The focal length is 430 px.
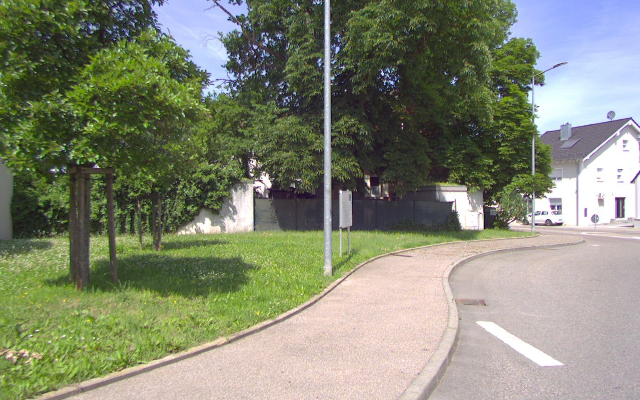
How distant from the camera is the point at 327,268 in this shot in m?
8.21

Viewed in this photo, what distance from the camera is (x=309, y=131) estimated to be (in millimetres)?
18092

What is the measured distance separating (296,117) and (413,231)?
691 centimetres

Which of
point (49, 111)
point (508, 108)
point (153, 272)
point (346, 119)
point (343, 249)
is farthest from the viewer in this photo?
point (508, 108)

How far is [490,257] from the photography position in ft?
43.7

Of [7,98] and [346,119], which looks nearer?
[7,98]

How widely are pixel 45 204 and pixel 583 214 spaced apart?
140 feet

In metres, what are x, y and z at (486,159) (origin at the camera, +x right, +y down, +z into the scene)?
(9.06, -2.10, 24.14)

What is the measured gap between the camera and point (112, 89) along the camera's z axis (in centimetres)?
450

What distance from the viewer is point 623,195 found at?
42840 mm

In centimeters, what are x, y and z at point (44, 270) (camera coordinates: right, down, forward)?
(-465, 114, 705)

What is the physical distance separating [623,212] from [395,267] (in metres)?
42.9

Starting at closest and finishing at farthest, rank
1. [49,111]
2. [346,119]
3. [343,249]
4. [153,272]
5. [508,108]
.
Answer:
[49,111], [153,272], [343,249], [346,119], [508,108]

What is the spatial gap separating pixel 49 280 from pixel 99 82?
326 cm

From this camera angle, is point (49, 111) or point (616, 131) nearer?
point (49, 111)

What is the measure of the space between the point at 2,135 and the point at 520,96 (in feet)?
79.3

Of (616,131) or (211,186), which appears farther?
(616,131)

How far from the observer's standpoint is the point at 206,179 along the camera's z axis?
17.8 meters

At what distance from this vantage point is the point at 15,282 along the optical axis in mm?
5849

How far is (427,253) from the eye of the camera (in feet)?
43.5

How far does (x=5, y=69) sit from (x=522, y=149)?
949 inches

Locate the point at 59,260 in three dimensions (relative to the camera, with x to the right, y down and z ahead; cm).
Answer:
(-489, 110, 787)

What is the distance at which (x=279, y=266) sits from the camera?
8.81m
